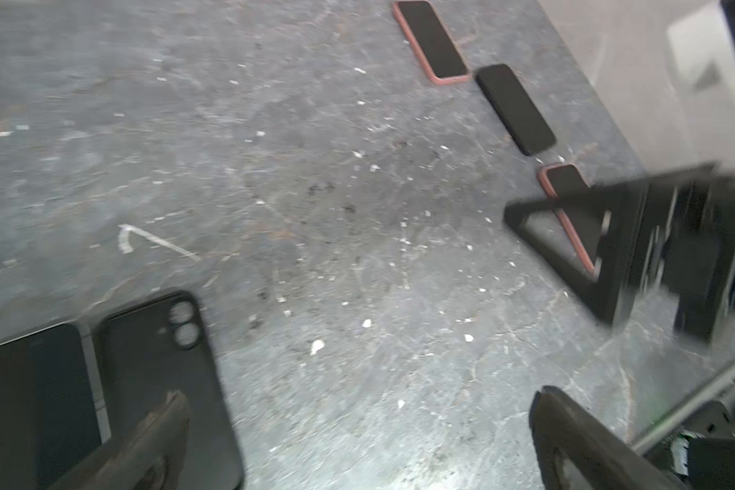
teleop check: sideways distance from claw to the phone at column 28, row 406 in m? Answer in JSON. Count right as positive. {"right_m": -0.224}
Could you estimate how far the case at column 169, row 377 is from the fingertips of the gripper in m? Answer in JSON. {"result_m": 0.237}
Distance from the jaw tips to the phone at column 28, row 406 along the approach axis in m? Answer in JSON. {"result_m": 0.095}
